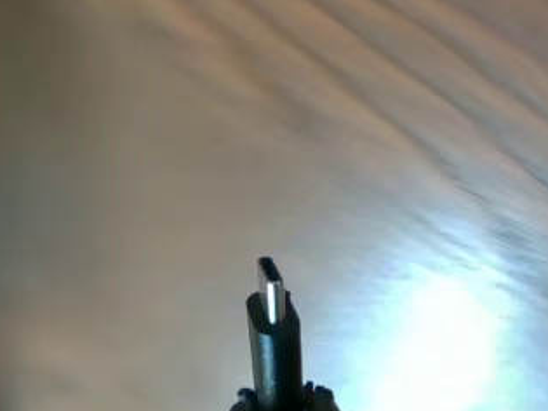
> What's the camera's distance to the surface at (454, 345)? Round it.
about 17 cm
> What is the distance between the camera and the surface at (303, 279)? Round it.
about 20 cm
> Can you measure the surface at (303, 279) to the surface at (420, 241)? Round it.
about 5 cm
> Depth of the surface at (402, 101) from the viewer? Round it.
about 17 cm
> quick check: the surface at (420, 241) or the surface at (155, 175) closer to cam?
the surface at (420, 241)
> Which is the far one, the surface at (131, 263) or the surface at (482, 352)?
the surface at (131, 263)
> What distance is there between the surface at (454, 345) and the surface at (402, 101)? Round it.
about 7 cm
